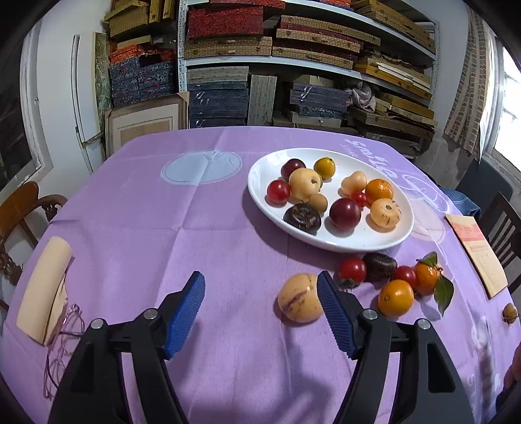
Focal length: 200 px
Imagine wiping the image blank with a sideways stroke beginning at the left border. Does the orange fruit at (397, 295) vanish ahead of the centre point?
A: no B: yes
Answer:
A
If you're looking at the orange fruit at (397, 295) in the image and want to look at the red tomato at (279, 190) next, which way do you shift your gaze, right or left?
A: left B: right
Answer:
A
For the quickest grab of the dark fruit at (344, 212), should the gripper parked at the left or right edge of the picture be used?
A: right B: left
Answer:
A
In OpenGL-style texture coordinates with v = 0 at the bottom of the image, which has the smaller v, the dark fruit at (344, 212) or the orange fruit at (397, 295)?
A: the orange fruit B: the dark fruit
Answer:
A
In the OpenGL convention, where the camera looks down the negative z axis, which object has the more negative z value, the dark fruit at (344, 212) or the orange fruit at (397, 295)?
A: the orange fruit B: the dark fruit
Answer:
B
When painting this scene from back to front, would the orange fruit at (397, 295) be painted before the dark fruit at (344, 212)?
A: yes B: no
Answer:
B
